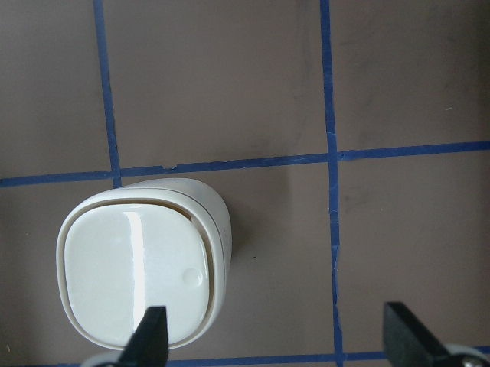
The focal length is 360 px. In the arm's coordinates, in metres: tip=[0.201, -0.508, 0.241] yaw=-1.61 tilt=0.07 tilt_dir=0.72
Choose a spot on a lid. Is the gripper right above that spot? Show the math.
Lid: pixel (135, 256)
Spot straight below the gripper: (268, 222)
Gap right in the image ~ -0.100 m
Gap up in the image ~ -0.001 m
Image right, in the arm's axes = (cos(yaw), sin(yaw)) = (cos(-1.61), sin(-1.61)) = (-0.039, -0.999)
Image up, in the arm's axes = (-sin(yaw), cos(yaw)) = (0.999, -0.039)
Move = gap right * image right + gap up * image up = -0.100 * (-0.039, -0.999) + (-0.001) * (0.999, -0.039) = (0.003, 0.100) m
Goal = tip + move = (0.201, -0.508) + (0.003, 0.100) = (0.204, -0.408) m
Length of the move = sqrt(0.003**2 + 0.100**2) = 0.100 m
Lined up (within 0.02 m)? 0.100 >= 0.02, so no
